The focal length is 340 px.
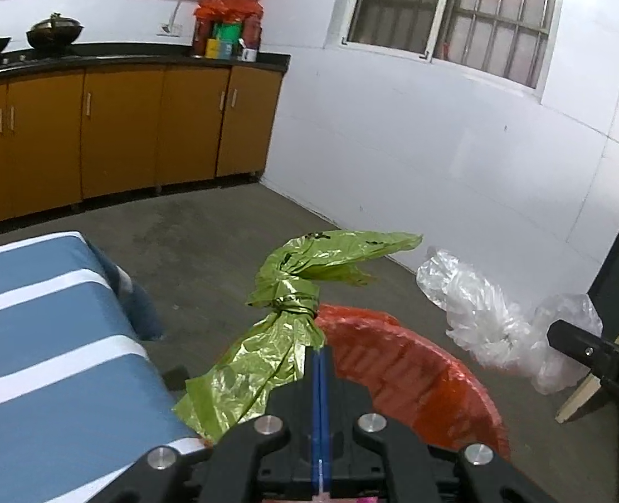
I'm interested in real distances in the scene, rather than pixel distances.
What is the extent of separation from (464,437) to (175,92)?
1804 millimetres

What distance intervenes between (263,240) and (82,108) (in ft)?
3.60

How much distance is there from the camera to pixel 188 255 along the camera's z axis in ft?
4.44

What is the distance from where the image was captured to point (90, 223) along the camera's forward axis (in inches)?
54.91

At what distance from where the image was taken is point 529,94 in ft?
3.53

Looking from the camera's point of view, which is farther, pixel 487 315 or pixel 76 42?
pixel 76 42

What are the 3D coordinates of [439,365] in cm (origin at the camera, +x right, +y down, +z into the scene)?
(15.1, 13.1, 36.1)

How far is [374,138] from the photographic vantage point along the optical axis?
159.9 cm

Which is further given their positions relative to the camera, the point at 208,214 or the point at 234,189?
the point at 234,189

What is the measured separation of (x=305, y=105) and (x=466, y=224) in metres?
1.12

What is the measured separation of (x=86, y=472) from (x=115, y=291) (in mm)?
444

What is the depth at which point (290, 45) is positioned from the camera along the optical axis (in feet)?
6.04

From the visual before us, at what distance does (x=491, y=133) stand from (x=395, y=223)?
2.098 feet

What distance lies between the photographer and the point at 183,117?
163.2 centimetres

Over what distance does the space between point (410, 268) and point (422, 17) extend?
4.474 feet

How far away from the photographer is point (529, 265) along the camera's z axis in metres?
1.19

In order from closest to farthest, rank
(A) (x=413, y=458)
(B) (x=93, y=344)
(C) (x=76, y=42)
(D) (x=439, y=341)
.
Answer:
(A) (x=413, y=458), (B) (x=93, y=344), (D) (x=439, y=341), (C) (x=76, y=42)

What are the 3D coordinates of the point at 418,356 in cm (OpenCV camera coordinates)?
(12.9, 12.4, 37.8)

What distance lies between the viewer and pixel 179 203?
1.76 meters

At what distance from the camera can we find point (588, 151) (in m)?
0.92

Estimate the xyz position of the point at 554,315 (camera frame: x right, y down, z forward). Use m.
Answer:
(0.157, 0.039, 0.176)

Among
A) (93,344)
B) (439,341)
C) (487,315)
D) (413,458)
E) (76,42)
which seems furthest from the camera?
(76,42)

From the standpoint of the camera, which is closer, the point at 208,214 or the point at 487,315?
the point at 487,315
